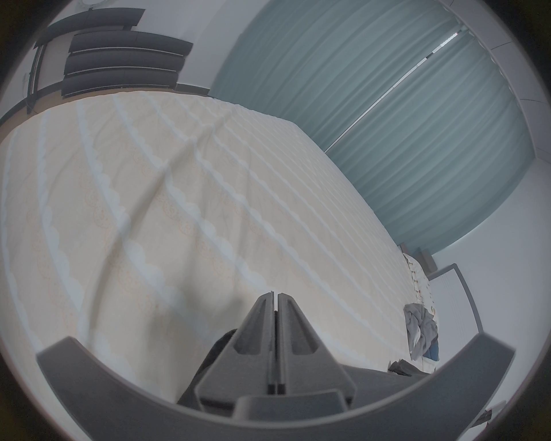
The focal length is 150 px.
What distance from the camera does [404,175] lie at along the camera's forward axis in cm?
105.9

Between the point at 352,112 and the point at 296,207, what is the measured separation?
4.327ft

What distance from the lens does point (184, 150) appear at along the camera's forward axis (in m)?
0.204

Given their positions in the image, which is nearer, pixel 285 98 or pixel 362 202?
pixel 362 202

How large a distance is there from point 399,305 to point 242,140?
80.0 centimetres

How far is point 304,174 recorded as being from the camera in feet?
1.523

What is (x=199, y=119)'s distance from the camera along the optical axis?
28.3 centimetres

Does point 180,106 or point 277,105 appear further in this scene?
point 277,105

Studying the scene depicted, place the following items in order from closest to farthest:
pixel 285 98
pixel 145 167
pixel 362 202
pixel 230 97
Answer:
pixel 145 167
pixel 362 202
pixel 285 98
pixel 230 97

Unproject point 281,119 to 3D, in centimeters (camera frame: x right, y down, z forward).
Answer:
(4.6, -63.0, 82.2)

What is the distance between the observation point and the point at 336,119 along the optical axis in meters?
1.116

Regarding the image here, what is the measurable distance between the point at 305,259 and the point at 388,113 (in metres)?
1.499

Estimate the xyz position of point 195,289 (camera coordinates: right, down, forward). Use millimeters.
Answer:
(-76, 67, 126)

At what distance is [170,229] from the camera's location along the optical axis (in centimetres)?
13.9

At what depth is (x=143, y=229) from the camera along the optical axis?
120 millimetres

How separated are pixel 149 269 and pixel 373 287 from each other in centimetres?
49.9

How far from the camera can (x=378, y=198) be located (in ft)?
4.128

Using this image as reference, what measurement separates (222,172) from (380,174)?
1.452 metres

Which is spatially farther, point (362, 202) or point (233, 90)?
point (233, 90)

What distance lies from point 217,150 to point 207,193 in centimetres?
11.8

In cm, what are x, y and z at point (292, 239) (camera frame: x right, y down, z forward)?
(3.1, 3.2, 25.6)

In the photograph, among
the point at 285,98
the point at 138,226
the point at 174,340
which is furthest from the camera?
the point at 285,98

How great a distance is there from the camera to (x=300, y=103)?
117.2cm
